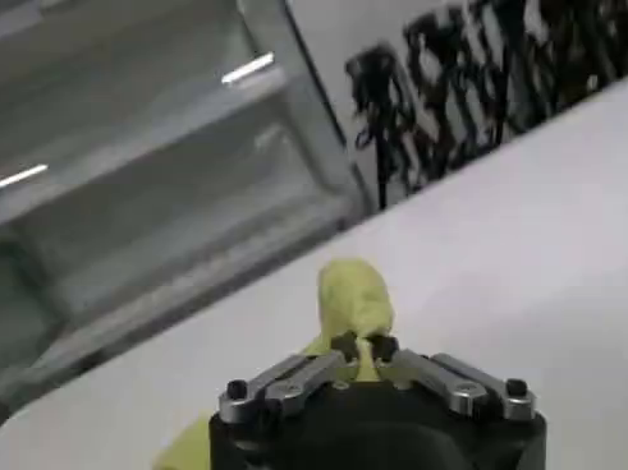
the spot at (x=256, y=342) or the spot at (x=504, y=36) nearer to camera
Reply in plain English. The spot at (x=256, y=342), it seems.
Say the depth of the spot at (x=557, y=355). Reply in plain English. The camera is 0.25 metres from the spot at (x=557, y=355).
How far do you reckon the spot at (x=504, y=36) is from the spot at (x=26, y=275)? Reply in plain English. roughly 1.67 metres
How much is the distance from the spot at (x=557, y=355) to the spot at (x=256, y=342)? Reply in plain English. 0.30 metres or so.
